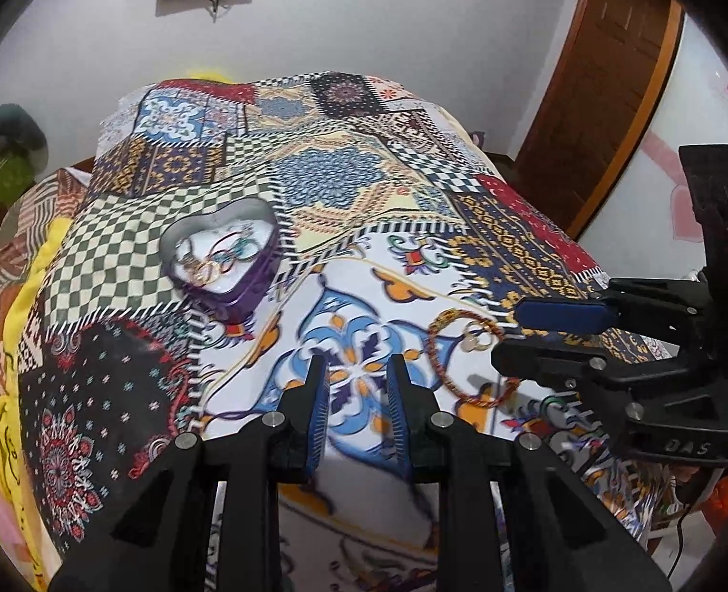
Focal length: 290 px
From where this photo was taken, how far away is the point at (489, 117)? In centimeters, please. About 157 cm.
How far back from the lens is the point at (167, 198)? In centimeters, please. About 26 cm.
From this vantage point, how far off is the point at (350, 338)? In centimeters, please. About 16 cm.
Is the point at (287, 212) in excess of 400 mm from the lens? Nope.
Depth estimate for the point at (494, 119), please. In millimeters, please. About 1595 mm.
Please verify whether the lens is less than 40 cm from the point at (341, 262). Yep.
